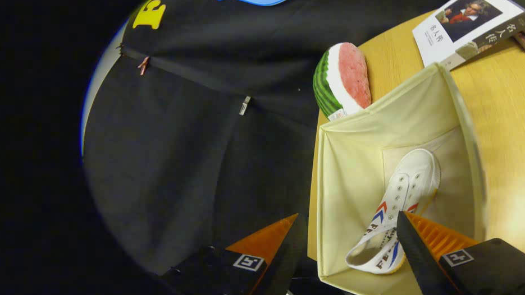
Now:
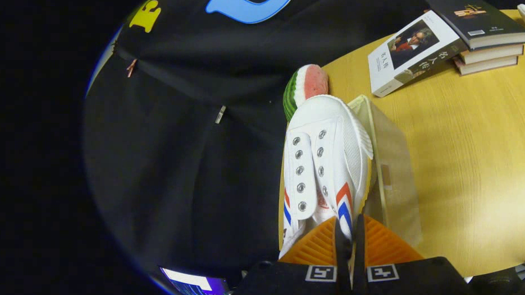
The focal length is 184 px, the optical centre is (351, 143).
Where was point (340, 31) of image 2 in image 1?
[374, 6]
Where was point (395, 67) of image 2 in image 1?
[454, 39]
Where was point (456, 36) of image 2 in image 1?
[519, 10]
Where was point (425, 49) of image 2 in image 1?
[487, 20]
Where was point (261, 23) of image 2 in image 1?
[281, 4]
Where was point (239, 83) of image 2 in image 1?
[263, 71]
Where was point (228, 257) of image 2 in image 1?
hidden
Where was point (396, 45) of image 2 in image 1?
[448, 16]
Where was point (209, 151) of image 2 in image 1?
[233, 144]
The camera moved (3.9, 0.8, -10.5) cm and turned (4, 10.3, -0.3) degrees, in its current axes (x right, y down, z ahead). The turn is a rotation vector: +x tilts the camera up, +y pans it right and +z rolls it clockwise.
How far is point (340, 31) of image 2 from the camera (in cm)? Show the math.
Match in image 1: (374, 6)
Lens distortion: too large to triangulate
Depth by eye ≈ 61.7 cm
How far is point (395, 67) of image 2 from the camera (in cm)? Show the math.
Match in image 1: (454, 39)
Lens distortion: too large to triangulate
Depth by eye ≈ 40.8 cm
